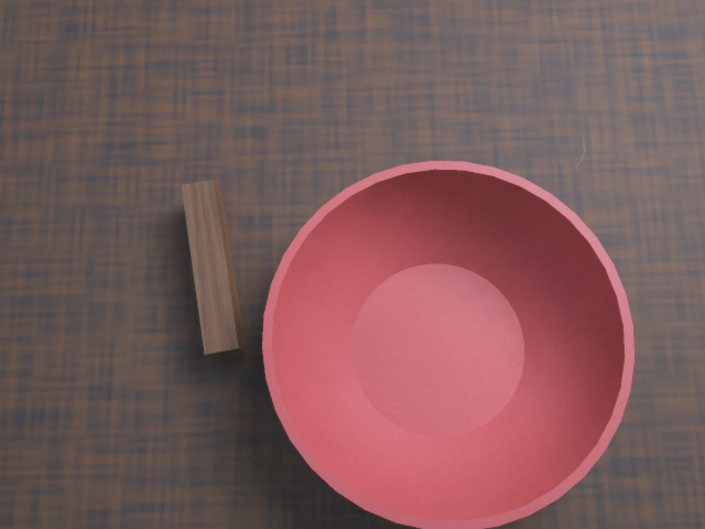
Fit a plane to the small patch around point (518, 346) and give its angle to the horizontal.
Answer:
1°
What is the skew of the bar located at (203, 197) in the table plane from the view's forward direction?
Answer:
8°
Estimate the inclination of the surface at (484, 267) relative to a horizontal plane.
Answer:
35°
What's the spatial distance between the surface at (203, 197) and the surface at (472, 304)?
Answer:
102 millimetres
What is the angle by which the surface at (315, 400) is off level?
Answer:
53°
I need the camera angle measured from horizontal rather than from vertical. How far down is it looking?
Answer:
77°
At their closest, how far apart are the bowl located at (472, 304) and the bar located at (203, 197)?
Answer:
16 millimetres
